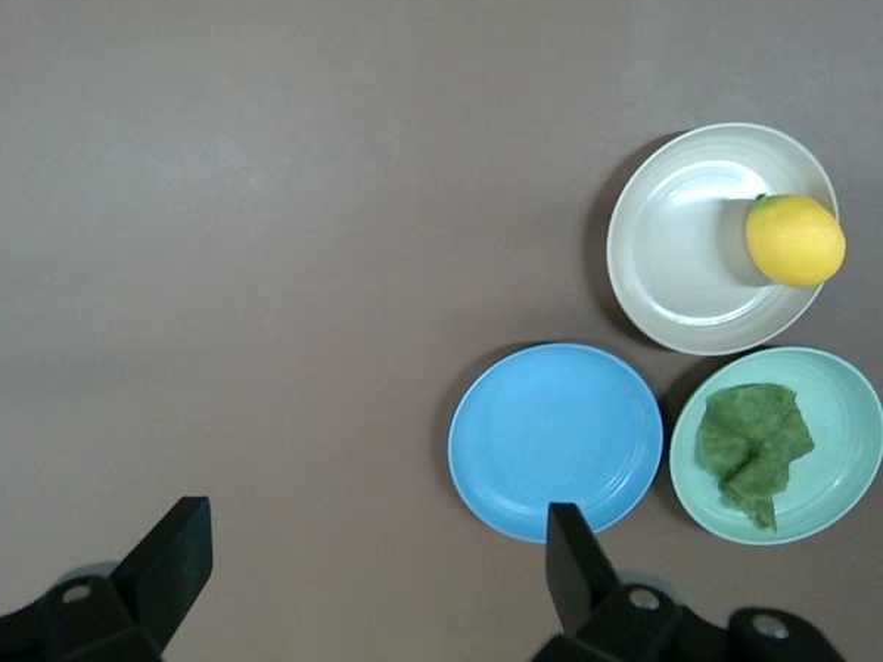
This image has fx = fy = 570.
**Question:** Should you shift left or right to be lined up with the lemon? Answer in a sentence.
**Answer:** That's right.

**Question:** How far away along the pointing direction is the lemon from the gripper fingertips? Tell me briefly.
**Answer:** Estimated 29.3 centimeters.

**Question:** How far must the jaws travel forward to reach the level of the plate at (x=556, y=425)? Answer in a sentence.
**Answer:** That'd be 36.9 centimeters.

